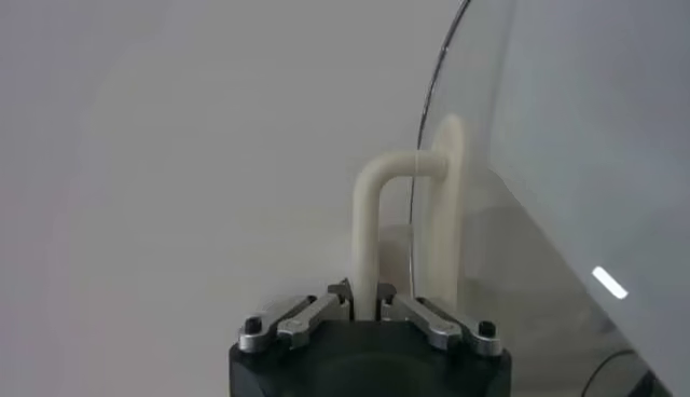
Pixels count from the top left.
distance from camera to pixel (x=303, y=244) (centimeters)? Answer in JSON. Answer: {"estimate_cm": 53.6}
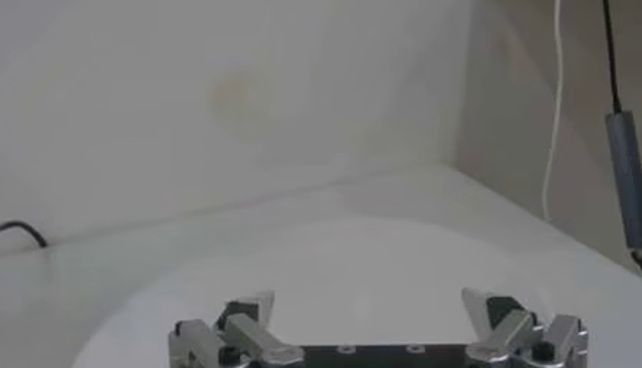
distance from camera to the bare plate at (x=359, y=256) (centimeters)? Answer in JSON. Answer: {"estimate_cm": 43.2}
